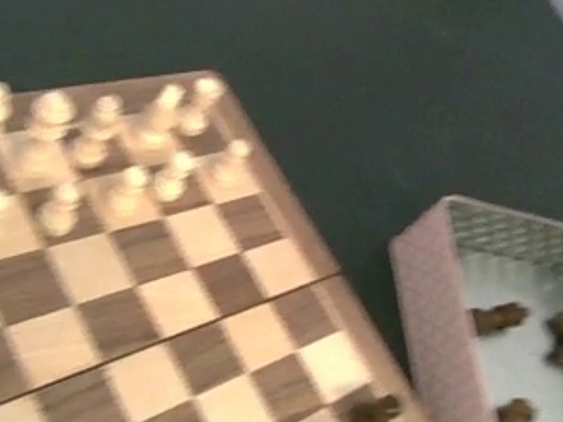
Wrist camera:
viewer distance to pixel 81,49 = 429 millimetres
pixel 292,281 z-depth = 376 millimetres
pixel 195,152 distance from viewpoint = 393 millimetres
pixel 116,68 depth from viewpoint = 433 millimetres
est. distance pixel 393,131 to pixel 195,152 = 187 millimetres
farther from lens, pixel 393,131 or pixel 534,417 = pixel 393,131
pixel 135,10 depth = 469 millimetres
